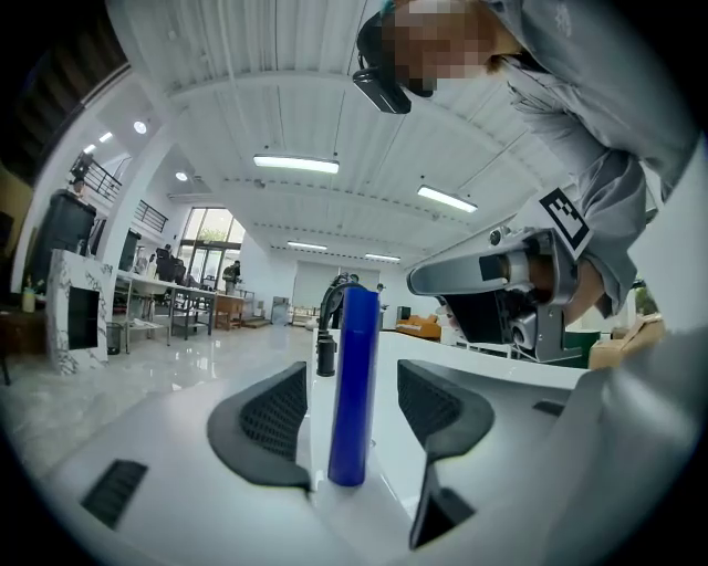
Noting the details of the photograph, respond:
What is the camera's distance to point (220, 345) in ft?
6.548

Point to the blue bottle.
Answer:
(357, 380)

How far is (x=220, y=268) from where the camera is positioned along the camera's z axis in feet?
15.275

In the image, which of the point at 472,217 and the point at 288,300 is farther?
the point at 288,300

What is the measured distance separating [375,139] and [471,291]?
249.4cm

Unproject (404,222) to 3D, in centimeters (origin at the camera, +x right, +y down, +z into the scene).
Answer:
(120.0, -137.7, 375.0)

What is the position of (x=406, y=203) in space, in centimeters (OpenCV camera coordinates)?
(104.6, -152.4, 305.5)

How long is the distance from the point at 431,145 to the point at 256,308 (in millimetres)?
5693

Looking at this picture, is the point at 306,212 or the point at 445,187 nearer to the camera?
the point at 445,187

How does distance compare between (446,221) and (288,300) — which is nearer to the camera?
(446,221)

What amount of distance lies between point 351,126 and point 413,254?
4107 millimetres

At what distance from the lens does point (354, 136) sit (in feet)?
5.732

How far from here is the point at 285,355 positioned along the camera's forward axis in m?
2.256

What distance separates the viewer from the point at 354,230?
4.385 m

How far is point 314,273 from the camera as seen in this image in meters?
5.121

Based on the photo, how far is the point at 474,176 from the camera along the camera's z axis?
1.944m

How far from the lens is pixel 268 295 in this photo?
4801 mm

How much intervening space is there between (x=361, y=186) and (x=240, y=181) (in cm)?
228.6
